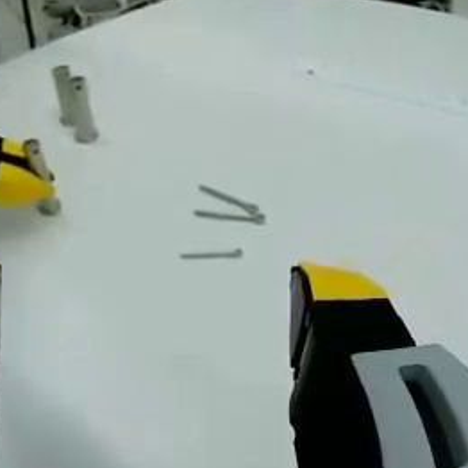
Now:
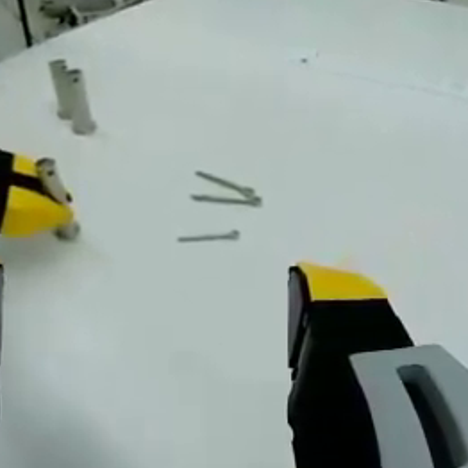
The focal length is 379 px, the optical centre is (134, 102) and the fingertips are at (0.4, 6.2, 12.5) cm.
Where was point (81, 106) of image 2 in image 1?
[84, 114]
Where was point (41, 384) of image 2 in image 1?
[39, 395]
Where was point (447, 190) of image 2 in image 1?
[450, 207]
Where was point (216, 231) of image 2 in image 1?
[219, 248]
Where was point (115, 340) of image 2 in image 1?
[114, 354]
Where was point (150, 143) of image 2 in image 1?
[153, 153]
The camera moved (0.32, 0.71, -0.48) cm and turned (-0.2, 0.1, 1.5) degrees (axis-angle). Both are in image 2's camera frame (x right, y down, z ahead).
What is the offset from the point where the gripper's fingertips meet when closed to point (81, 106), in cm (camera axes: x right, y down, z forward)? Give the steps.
In image 1: (84, 114)
Lens distortion: small
Corrected for the turn = (84, 114) rotated by (0.2, -0.1, -1.5) degrees = (84, 114)
Shift in y = 114 − 106 = 8 px, too small to triangulate
Depth ≈ 38.0 cm
Right of the camera = (x − centre x) × depth / focal length = (81 − 134) × 38.0 / 379 = -5.3 cm
Down from the camera = (y − centre y) × depth / focal length = (106 − 102) × 38.0 / 379 = 0.4 cm
Offset = (right, down, depth) − fingertips = (-5.3, 0.4, 38.0) − (0.4, 6.2, 12.5) = (-5.7, -5.8, 25.5) cm
If I closed now, would that point be between the fingertips? no
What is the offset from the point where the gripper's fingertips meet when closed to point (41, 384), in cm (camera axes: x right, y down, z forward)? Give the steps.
In image 1: (39, 395)
Lens distortion: too large to triangulate
Depth ≈ 15.4 cm
Right of the camera ≈ -4.9 cm
Down from the camera ≈ 14.8 cm
Offset = (right, down, depth) − fingertips = (-4.9, 14.8, 15.4) − (0.4, 6.2, 12.5) = (-5.3, 8.6, 2.9) cm
If I closed now, would that point be between the fingertips? no
